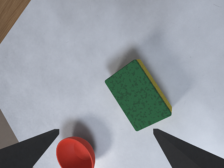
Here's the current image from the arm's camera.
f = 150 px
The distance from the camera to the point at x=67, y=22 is 32 centimeters.
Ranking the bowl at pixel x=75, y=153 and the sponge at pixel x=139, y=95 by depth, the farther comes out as the bowl.
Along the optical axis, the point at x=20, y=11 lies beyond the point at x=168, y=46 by 98 centimeters.
